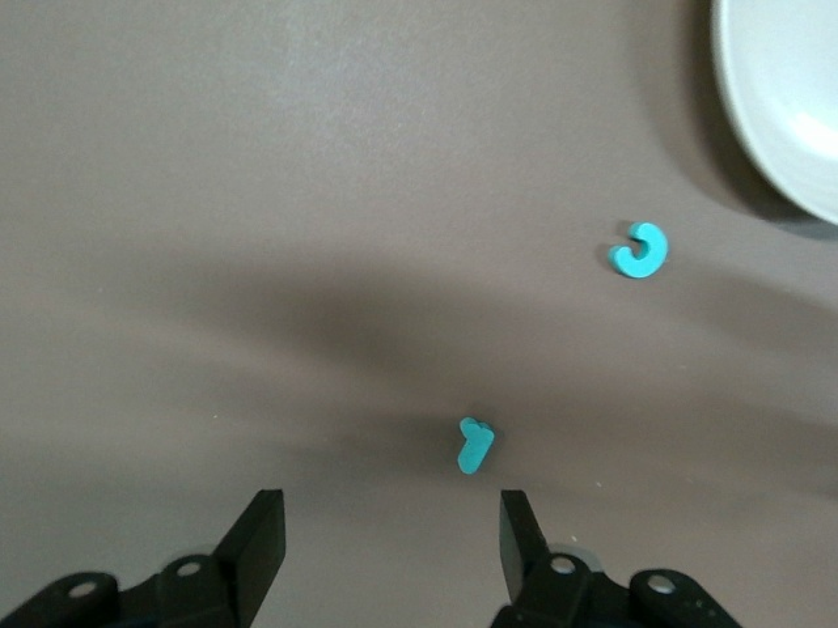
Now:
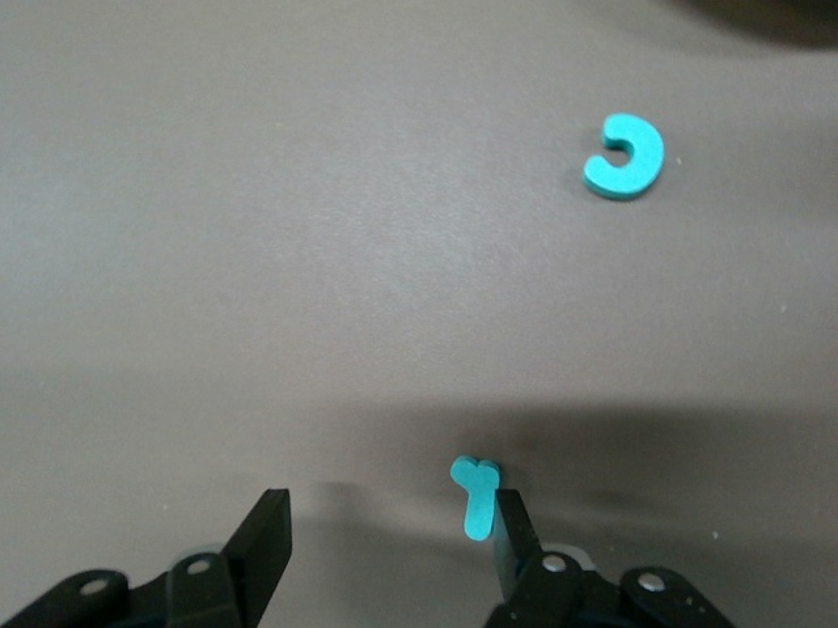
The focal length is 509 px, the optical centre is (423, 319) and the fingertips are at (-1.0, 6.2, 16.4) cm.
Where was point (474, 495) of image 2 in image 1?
[471, 444]
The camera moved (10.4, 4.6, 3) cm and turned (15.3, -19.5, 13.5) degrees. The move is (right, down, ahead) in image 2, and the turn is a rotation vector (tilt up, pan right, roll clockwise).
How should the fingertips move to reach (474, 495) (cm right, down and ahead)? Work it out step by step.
Same point in image 1: (471, 444)
Lens distortion: small
Without the rotation = (471, 444) rotated by (-15.3, 19.5, -13.5) degrees = (731, 585)
Shift in x = 731 − 474 = 257 px
Pixels from centre = 731 − 423 = 308 px
Depth = (focal length × move right − pixels from centre × move ahead) / shift = (509 × 10.4 − 308 × 3) / 257 = (5293.6 − 924) / 257 = 4369.6 / 257 = 17.0 cm
Right of the camera = (x − centre x) × depth / focal length = (474 − 423) × 17.0 / 509 = 1.7 cm
Down from the camera = (y − centre y) × depth / focal length = (495 − 319) × 17.0 / 509 = 5.9 cm
Offset = (right, down, depth) − fingertips = (1.7, 5.9, 17.0) − (-1.0, 6.2, 16.4) = (2.7, -0.3, 0.6) cm
Between the fingers? maybe
